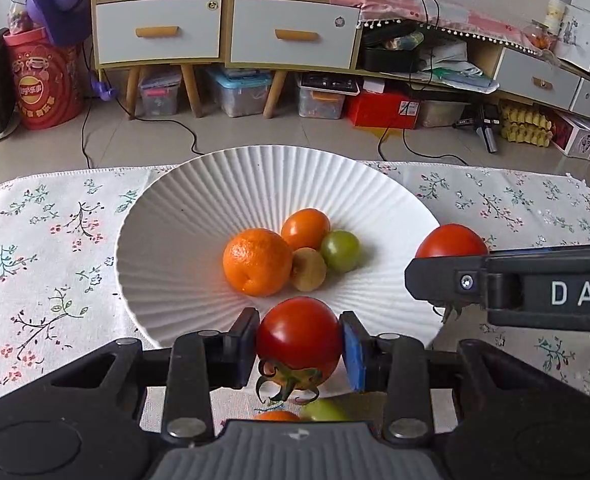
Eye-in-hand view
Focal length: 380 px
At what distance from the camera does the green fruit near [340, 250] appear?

23.6 cm

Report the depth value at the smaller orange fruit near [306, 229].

24.6 cm

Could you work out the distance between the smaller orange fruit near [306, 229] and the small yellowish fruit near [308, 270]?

3.1 cm

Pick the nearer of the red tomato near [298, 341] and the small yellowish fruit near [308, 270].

the red tomato

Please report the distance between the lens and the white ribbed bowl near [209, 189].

26.8 cm

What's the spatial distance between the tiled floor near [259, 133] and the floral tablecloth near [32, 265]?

90.8 cm

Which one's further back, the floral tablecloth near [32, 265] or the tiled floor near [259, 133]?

the tiled floor

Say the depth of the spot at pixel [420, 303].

20.7 cm

